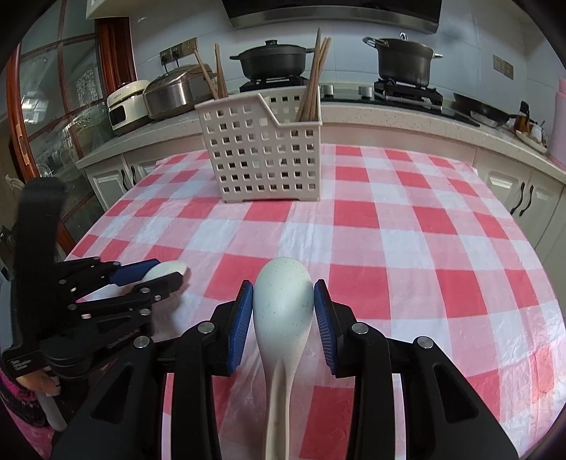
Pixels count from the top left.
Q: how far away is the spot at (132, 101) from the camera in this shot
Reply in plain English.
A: The depth of the spot at (132, 101) is 68.0 cm.
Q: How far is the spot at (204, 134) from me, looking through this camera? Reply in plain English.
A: The spot at (204, 134) appears at a camera distance of 24.3 cm.
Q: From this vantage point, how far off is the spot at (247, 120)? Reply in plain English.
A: Seen from the camera, the spot at (247, 120) lies at a depth of 22.8 cm.
